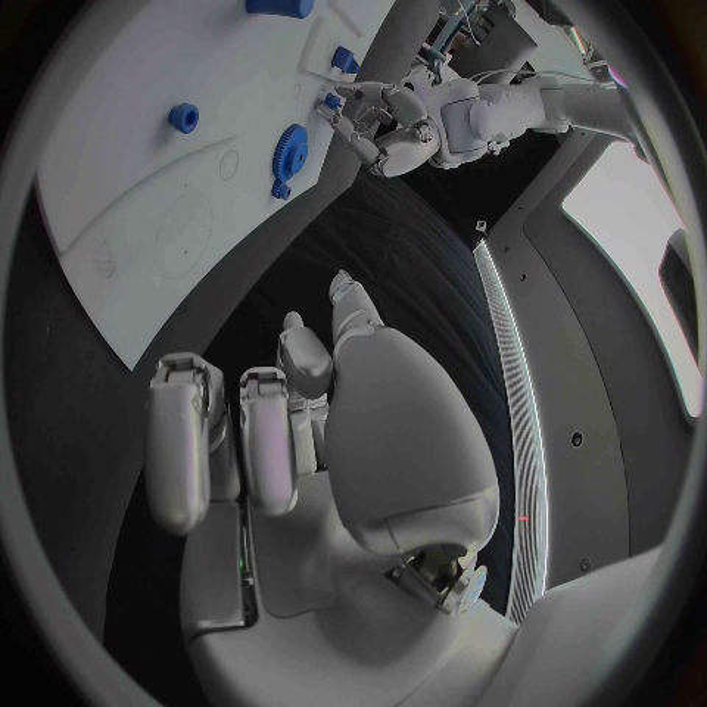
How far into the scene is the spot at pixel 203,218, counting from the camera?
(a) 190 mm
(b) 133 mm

b

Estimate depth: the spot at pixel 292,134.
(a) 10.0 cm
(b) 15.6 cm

b

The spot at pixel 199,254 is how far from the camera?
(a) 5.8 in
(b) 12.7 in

a

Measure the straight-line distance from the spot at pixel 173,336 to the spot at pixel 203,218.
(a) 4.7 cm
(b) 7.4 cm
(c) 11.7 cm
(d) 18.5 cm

c

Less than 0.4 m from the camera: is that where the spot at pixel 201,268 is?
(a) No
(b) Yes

b

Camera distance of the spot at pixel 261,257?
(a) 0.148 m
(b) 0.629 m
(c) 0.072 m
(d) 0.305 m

d

